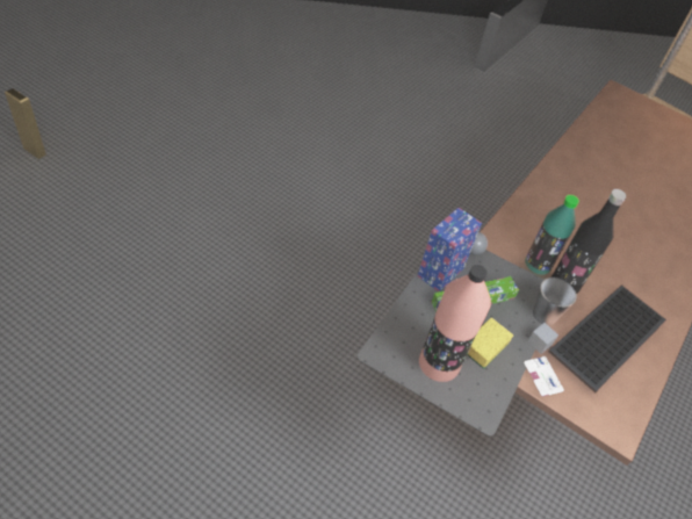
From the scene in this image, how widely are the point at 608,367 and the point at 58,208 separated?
73.91 inches

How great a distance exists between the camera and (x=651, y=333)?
1467 mm

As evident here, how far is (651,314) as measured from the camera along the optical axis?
1.500m

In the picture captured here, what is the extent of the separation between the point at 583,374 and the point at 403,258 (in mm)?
1068

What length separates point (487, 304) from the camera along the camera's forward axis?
1.171 m

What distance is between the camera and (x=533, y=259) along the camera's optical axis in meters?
1.543

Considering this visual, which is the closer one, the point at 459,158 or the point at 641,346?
the point at 641,346

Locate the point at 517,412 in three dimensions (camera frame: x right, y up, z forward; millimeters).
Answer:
(535, -478, 2014)

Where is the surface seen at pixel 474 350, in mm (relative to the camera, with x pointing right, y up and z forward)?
(270, -190, 1358)

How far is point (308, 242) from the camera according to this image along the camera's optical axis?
2.367 meters

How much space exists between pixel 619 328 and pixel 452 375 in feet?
1.439

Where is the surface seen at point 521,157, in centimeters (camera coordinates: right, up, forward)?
(77.1, 44.8, 282.0)

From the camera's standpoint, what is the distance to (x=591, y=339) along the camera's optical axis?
4.712 feet

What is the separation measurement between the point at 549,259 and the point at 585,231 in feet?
0.476

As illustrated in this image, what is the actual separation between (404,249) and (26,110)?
4.582ft

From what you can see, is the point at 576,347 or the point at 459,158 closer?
the point at 576,347

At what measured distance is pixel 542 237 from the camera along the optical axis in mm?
1488

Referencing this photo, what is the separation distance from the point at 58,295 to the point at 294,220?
2.689 ft

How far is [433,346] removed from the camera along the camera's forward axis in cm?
127.3

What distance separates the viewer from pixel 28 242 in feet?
7.315
